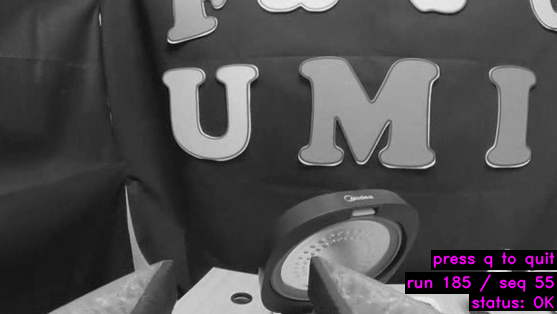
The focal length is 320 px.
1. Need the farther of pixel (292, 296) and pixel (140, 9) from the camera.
pixel (140, 9)
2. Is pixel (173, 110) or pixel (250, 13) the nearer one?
pixel (250, 13)
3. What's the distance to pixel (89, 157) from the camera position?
roughly 865 mm
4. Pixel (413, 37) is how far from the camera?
roughly 695 mm
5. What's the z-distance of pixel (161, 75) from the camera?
roughly 948 mm
